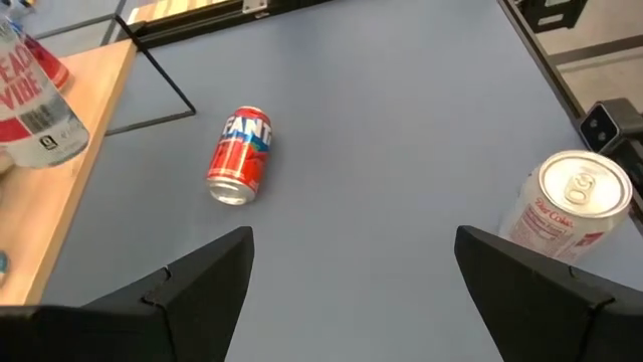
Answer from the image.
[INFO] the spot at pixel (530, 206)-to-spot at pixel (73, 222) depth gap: 22.5 centimeters
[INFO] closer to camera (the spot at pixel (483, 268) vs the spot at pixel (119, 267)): The spot at pixel (483, 268)
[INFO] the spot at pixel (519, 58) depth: 44.1 centimeters
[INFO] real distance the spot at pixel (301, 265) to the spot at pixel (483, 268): 28.8 centimeters
